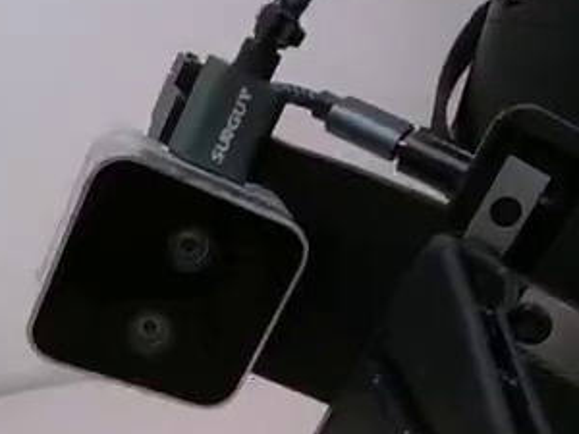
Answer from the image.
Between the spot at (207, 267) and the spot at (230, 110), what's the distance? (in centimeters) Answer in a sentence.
The estimated distance from the spot at (230, 110) to the spot at (207, 267) is 3 centimetres.
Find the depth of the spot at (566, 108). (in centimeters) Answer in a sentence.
The z-distance from the camera to the spot at (566, 108) is 21 centimetres.
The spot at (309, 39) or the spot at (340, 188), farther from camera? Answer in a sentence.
From the camera's viewpoint, the farther of the spot at (309, 39) and the spot at (340, 188) is the spot at (309, 39).
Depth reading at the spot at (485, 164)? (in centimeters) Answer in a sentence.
Judging by eye, the spot at (485, 164) is 15 centimetres from the camera.
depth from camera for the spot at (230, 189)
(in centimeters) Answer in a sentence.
Judging by eye, the spot at (230, 189) is 14 centimetres from the camera.
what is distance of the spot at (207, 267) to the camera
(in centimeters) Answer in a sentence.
The spot at (207, 267) lies at roughly 14 centimetres from the camera.
